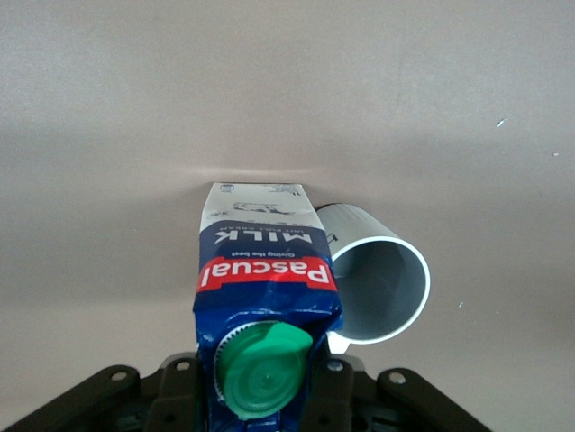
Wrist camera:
Give me the depth of the milk at 262,271. Answer: 137 mm
Tell me the distance from the viewpoint to the surface at 448,63. Answer: 292 mm
Can you tell if the surface at 244,68 is more than 630 mm away from the camera? (yes/no) Answer: no
Is the separation between the surface at 326,409 and the camera under 50 mm? (yes/no) Answer: no
